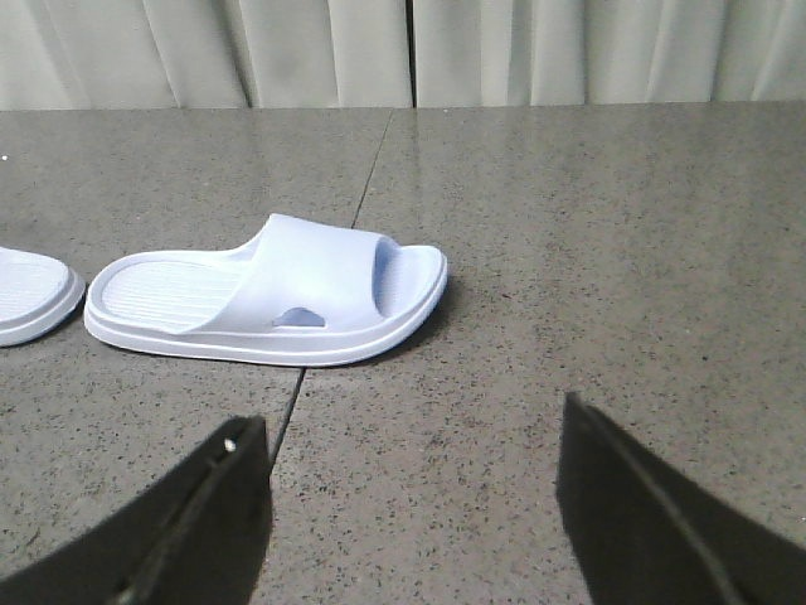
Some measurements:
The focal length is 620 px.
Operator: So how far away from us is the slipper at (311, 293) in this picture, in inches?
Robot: approx. 14.7 in
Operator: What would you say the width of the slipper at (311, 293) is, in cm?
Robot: approx. 9.6 cm
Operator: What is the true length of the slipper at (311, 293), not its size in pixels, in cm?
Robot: approx. 22.7 cm
